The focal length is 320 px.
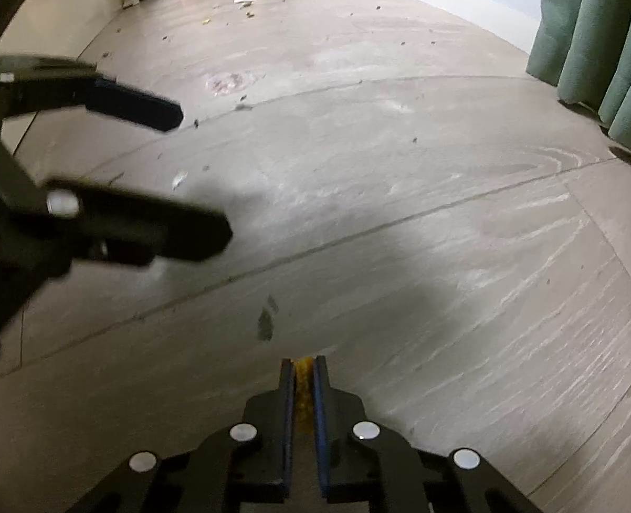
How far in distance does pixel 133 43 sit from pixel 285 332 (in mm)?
686

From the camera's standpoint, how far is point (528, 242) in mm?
170

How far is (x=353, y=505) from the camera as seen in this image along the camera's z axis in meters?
0.101

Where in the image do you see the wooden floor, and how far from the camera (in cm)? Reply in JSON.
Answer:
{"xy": [410, 239], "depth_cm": 17.2}

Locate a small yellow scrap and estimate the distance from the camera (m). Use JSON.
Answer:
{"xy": [303, 391], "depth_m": 0.111}

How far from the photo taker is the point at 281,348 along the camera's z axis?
0.461 feet

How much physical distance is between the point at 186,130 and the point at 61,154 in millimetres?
163

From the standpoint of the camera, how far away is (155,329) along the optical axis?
0.147 metres

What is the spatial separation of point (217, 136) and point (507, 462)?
278 millimetres

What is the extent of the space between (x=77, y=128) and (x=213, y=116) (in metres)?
0.193

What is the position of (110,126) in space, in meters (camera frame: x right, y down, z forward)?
(-0.209, -0.143, 0.267)

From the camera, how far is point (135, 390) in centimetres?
12.8

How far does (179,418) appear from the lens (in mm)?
122

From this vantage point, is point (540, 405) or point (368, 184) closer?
point (540, 405)

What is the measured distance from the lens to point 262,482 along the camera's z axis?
0.190 feet

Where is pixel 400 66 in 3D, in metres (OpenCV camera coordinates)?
(0.095, -0.213, 0.304)

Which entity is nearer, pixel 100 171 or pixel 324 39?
pixel 100 171

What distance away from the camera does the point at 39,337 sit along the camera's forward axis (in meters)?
0.143

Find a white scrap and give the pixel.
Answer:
[244,0]
